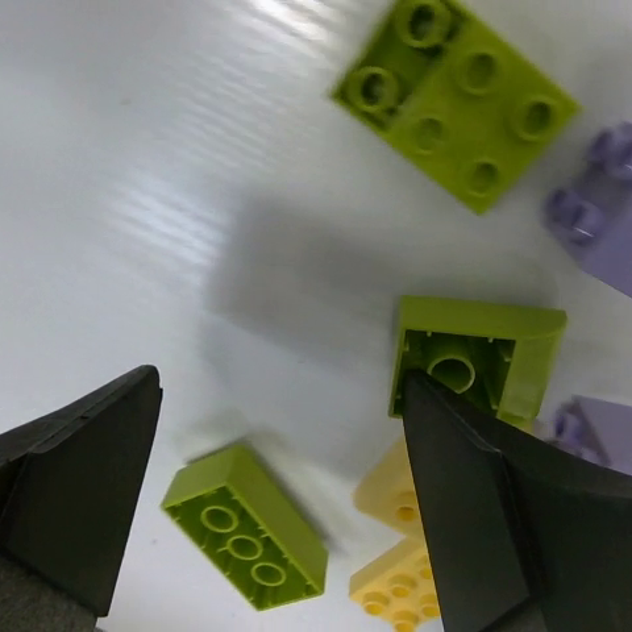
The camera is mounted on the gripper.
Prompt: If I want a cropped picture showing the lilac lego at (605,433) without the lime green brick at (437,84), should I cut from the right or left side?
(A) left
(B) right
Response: (A)

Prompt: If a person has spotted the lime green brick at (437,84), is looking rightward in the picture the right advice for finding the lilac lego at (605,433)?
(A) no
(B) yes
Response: (B)

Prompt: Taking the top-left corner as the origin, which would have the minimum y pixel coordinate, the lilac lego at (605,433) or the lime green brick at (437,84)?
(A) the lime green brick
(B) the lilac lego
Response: (A)

